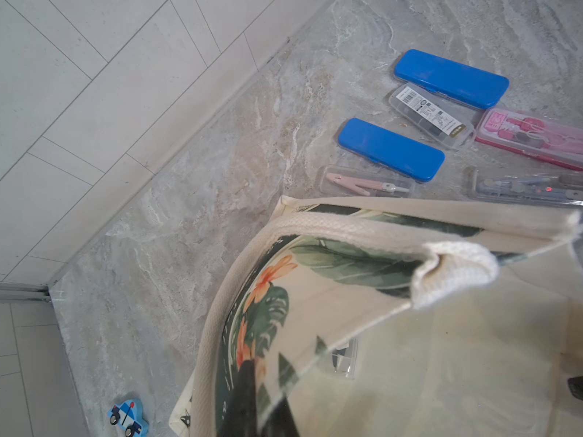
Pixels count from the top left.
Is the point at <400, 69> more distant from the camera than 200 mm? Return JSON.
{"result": true}
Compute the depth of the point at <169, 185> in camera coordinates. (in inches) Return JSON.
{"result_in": 19.8}
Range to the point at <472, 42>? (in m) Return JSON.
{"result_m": 0.464}
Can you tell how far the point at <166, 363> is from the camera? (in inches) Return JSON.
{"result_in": 15.6}
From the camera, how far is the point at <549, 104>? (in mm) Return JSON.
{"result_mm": 413}
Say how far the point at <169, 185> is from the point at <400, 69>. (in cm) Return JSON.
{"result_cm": 48.4}
